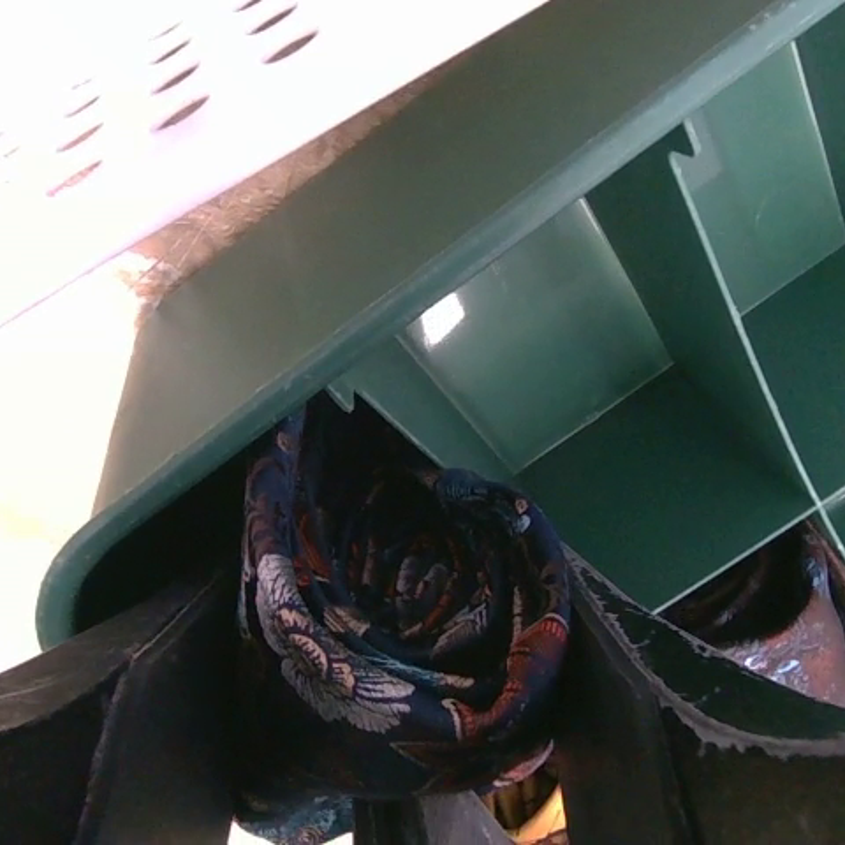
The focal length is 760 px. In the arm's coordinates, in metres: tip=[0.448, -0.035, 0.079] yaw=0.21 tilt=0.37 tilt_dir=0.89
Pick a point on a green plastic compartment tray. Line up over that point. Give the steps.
Green plastic compartment tray: at (837, 315)
Spot straight below the gripper: (339, 384)
Gap right in the image ~ 0.129 m
Gap up in the image ~ 0.015 m
Image right, in the arm's axes = (cos(yaw), sin(yaw)) = (cos(0.21), sin(0.21)) = (0.978, 0.208)
Image up, in the arm's axes = (-sin(yaw), cos(yaw)) = (-0.208, 0.978)
Move = gap right * image right + gap up * image up = 0.129 * (0.978, 0.208) + 0.015 * (-0.208, 0.978) = (0.123, 0.042) m
Goal = tip + move = (0.448, -0.035) + (0.123, 0.042) = (0.571, 0.007) m
Distance to move = sqrt(0.123**2 + 0.042**2) = 0.130 m
Lined up to begin with (within 0.02 m)? 0.130 >= 0.02, so no
